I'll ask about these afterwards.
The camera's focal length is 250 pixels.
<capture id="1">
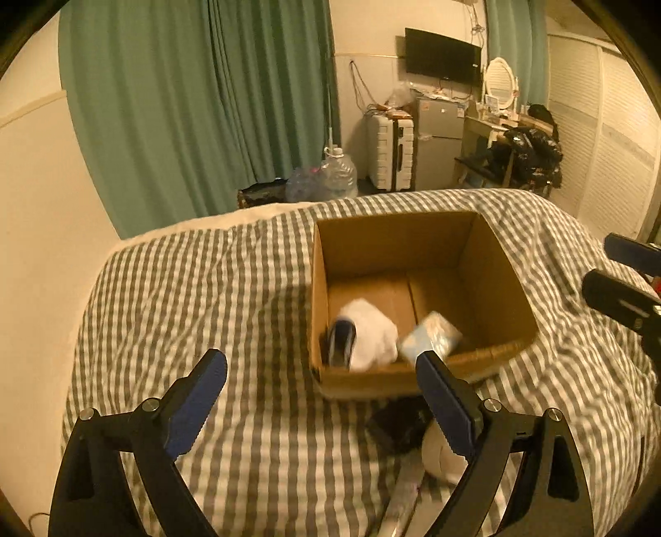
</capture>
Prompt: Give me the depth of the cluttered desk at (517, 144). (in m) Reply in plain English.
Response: Seen from the camera, the cluttered desk at (517, 144) lies at a depth of 0.891 meters.

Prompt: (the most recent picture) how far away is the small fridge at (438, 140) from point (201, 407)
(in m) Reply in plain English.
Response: Measured in 3D, the distance from point (201, 407) to the small fridge at (438, 140) is 2.056 meters.

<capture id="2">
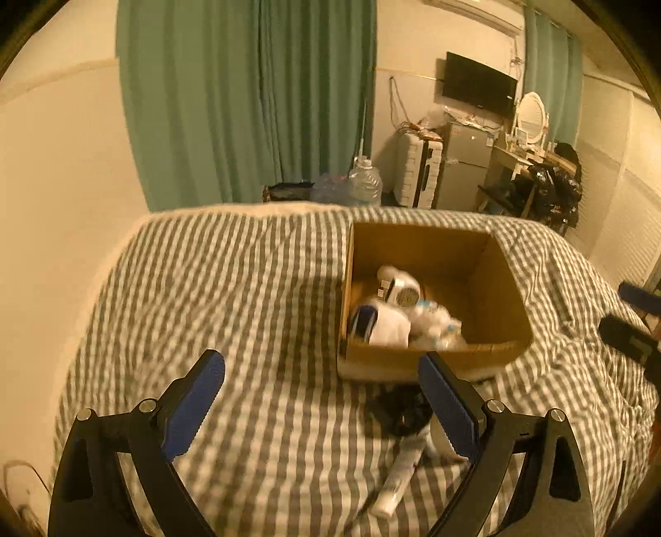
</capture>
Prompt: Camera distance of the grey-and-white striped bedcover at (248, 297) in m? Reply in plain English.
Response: The camera's distance to the grey-and-white striped bedcover at (248, 297) comes out to 0.364 meters.

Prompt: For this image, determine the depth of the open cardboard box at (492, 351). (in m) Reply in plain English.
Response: Looking through the camera, the open cardboard box at (492, 351) is about 0.202 meters away.

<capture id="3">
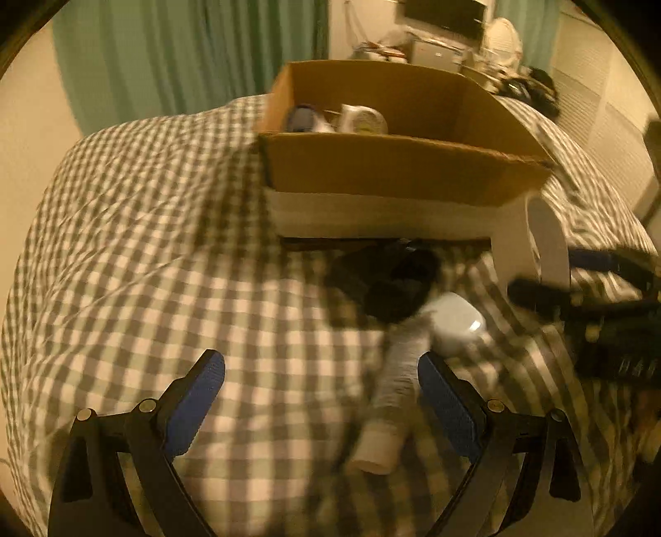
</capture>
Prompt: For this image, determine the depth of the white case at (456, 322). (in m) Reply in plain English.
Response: The depth of the white case at (456, 322) is 0.165 meters.

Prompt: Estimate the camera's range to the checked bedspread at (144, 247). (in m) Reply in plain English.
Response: Looking through the camera, the checked bedspread at (144, 247) is about 0.176 meters away.

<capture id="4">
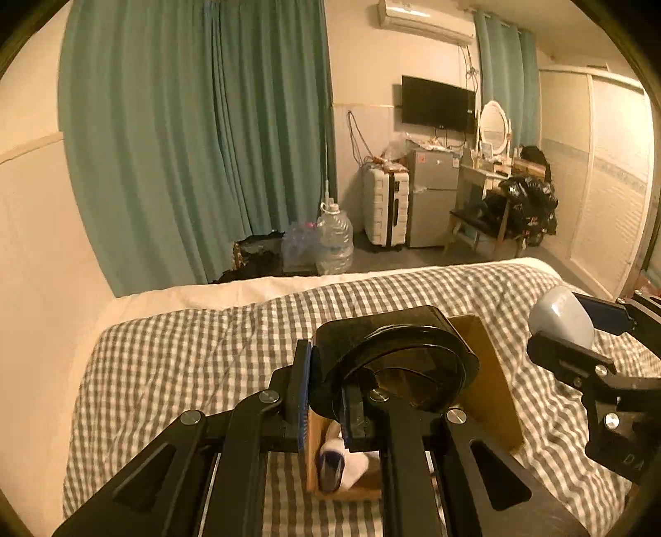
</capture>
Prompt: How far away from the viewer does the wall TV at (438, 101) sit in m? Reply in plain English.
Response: In camera coordinates, the wall TV at (438, 101) has a depth of 1.559 meters.

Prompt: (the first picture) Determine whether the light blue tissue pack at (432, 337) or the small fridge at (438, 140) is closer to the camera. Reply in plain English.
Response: Of the light blue tissue pack at (432, 337) and the small fridge at (438, 140), nearest the camera position is the light blue tissue pack.

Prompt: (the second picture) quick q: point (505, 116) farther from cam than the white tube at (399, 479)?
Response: yes

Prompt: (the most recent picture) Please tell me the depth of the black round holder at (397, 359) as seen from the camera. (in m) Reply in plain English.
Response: The range from the camera to the black round holder at (397, 359) is 0.098 meters.

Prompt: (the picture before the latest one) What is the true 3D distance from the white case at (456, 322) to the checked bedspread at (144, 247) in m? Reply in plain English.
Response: The real-world distance between the white case at (456, 322) and the checked bedspread at (144, 247) is approximately 0.254 meters.

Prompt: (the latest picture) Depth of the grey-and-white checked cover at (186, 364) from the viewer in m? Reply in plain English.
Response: Looking through the camera, the grey-and-white checked cover at (186, 364) is about 0.365 meters away.

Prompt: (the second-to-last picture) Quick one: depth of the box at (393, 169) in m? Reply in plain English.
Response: The photo places the box at (393, 169) at a depth of 0.131 meters.

